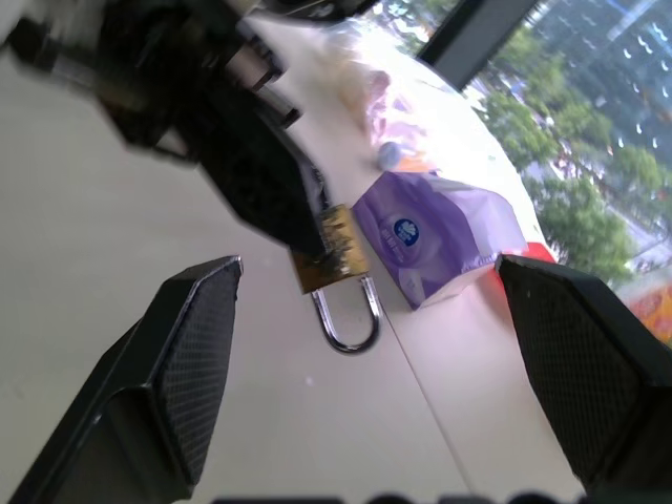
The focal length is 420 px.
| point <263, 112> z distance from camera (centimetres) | 14 |
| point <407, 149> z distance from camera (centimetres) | 44 |
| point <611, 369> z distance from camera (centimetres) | 6 |
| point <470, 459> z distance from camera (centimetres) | 28 |
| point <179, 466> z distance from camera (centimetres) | 7 |
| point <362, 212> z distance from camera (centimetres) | 36 |
